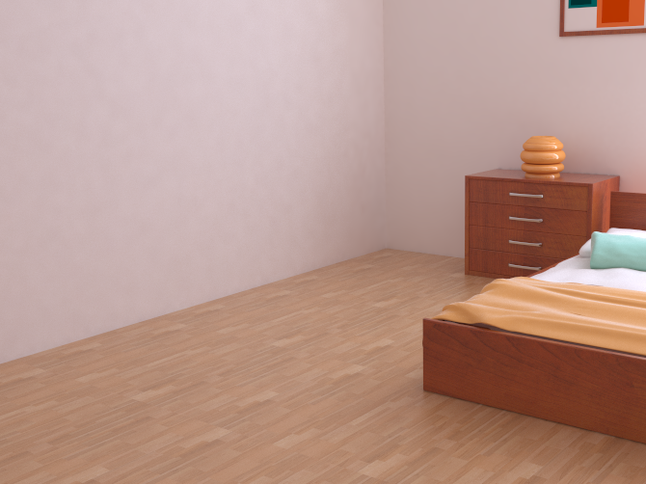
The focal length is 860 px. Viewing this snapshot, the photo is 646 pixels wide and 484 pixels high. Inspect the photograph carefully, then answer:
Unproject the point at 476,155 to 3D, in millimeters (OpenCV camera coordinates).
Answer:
(1010, -567, 5569)

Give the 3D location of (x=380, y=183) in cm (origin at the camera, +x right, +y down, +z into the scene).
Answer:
(41, -41, 603)

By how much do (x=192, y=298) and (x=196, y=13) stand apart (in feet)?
5.03

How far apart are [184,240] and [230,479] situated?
2.15 meters

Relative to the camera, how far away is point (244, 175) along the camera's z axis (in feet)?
16.3

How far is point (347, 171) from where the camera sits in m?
5.72

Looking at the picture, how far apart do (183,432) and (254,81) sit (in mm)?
2468

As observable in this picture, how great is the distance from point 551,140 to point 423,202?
119 centimetres

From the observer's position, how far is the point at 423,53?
5.69 metres

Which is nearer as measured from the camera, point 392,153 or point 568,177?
point 568,177

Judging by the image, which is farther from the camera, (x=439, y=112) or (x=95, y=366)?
(x=439, y=112)

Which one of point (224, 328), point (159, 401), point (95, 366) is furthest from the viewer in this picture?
point (224, 328)

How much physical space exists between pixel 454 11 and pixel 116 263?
2.74 metres

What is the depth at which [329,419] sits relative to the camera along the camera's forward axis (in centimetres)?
314

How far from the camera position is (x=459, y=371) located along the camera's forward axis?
327 cm

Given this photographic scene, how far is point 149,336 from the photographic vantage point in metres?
4.24

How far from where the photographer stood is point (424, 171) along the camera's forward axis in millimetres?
5844

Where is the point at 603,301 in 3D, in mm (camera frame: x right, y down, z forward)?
(1121, 237, 3377)

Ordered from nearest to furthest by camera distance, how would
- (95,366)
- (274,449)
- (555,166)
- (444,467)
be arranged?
(444,467) < (274,449) < (95,366) < (555,166)

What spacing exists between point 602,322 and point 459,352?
54 centimetres

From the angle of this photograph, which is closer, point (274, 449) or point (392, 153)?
point (274, 449)

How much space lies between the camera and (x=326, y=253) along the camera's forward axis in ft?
18.5

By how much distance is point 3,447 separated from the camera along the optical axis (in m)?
3.01
